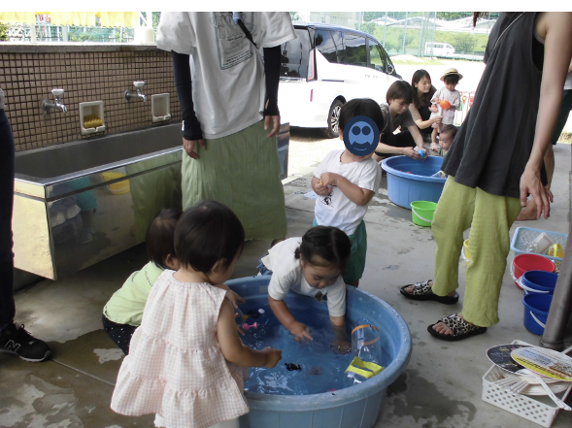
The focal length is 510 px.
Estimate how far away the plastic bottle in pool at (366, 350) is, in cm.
218.9
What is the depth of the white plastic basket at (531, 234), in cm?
344.3
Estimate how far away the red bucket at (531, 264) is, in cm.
303.1
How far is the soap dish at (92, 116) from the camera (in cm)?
338.7
